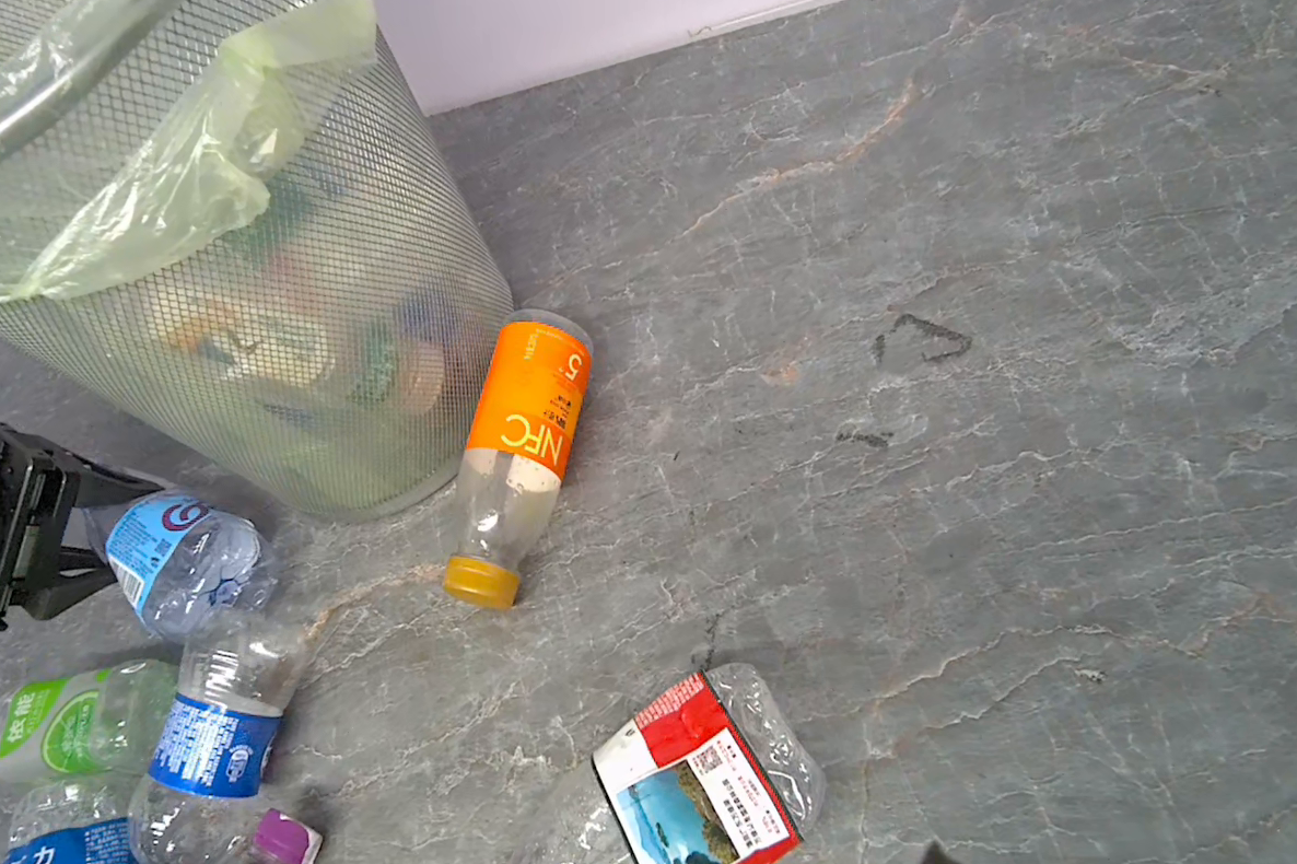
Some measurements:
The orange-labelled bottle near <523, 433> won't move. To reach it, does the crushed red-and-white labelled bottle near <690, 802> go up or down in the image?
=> up
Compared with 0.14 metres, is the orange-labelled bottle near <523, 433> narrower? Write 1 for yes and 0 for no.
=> 1
